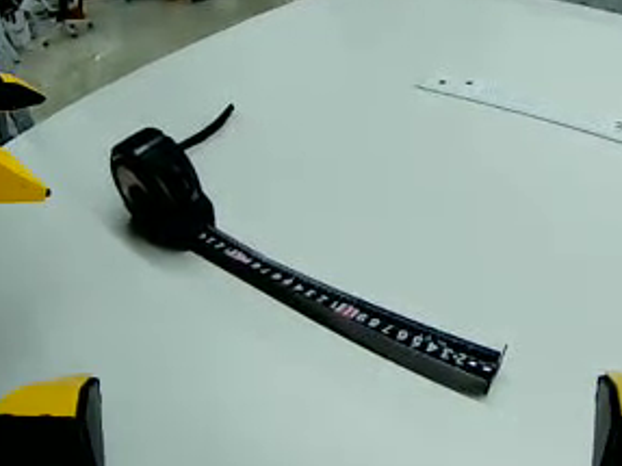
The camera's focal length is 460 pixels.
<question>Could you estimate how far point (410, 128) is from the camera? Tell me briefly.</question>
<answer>Point (410, 128) lies at roughly 46.8 cm from the camera.</answer>
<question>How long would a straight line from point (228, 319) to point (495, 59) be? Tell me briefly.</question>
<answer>Measured point to point, point (228, 319) and point (495, 59) are 52.4 cm apart.</answer>
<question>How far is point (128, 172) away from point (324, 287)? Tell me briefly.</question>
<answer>Taking depth into account, point (128, 172) and point (324, 287) are 17.6 cm apart.</answer>
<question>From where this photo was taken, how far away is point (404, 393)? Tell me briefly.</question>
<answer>The range from the camera to point (404, 393) is 25.4 cm.</answer>
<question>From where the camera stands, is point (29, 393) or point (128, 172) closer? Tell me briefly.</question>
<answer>Between point (29, 393) and point (128, 172), the lens is nearest to point (29, 393).</answer>
